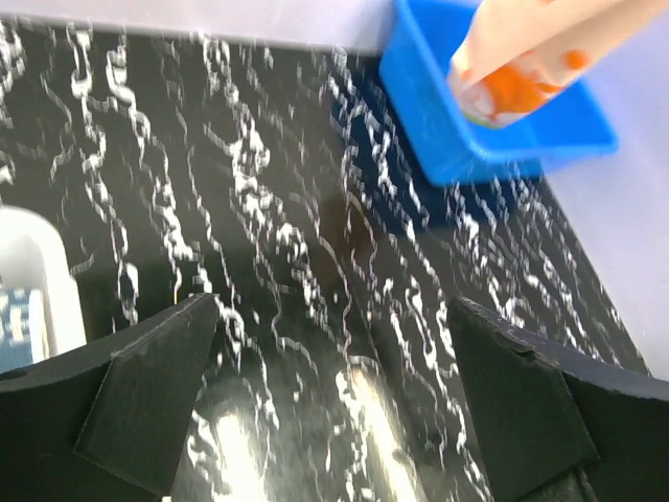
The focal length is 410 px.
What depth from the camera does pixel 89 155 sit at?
0.440m

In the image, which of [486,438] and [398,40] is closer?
[486,438]

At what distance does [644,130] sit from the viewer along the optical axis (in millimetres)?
710

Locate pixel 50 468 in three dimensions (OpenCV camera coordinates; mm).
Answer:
(-48, 36, 68)

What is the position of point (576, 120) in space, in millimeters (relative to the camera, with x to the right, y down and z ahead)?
(455, -254, 763)

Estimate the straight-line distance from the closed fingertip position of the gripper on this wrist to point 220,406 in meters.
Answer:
0.303

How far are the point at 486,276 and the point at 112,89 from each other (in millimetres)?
569

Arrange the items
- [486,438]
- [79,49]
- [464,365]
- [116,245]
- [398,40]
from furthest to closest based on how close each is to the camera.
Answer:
[398,40] → [79,49] → [116,245] → [464,365] → [486,438]

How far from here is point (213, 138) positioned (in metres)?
0.516

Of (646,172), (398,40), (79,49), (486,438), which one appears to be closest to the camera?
(486,438)

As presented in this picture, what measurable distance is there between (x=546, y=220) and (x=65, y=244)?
74.5 centimetres

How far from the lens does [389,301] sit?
531 millimetres

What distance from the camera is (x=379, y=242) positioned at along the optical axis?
0.564 metres

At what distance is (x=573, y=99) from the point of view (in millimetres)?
764

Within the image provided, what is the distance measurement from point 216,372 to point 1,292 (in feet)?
0.641

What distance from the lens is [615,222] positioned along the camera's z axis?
770 millimetres

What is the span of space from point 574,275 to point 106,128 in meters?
0.757

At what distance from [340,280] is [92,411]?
44.0 centimetres

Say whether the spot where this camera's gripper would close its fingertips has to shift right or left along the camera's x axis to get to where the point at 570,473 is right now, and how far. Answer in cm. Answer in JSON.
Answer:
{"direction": "right", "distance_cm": 4.5}

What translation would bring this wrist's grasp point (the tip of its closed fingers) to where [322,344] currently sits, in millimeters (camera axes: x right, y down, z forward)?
(-14, 84, 320)

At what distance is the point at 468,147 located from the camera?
0.537 meters

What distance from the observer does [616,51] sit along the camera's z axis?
728mm

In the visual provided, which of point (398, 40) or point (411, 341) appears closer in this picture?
point (411, 341)

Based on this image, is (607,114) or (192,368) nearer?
(192,368)

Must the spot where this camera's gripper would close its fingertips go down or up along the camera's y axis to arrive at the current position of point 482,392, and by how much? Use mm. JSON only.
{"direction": "down", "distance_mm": 20}

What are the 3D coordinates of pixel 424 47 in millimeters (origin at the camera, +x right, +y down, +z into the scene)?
(126, -293, 573)

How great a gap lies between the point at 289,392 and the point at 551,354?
0.376 meters
